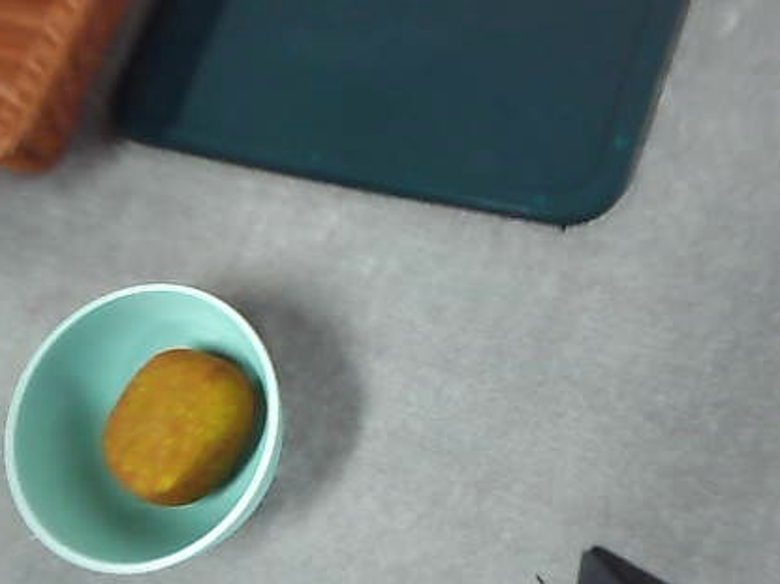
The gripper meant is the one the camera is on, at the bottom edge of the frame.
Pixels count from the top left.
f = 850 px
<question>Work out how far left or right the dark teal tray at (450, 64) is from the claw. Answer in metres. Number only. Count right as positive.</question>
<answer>0.087</answer>
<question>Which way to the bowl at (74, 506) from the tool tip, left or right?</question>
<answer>left</answer>
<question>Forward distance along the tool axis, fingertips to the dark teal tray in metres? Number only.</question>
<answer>0.325</answer>
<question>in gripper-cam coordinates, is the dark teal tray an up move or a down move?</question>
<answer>up</answer>
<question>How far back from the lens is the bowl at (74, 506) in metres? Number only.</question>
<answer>0.363</answer>
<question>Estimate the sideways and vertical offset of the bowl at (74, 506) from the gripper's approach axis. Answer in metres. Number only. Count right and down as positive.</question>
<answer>(-0.083, 0.112)</answer>
